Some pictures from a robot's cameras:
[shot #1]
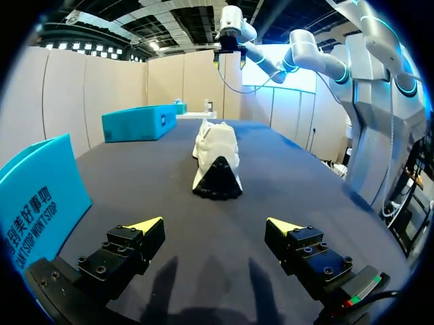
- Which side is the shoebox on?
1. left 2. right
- 1
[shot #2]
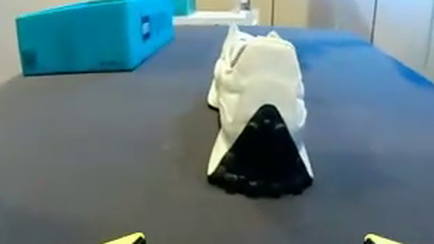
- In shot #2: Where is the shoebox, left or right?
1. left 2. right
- 1
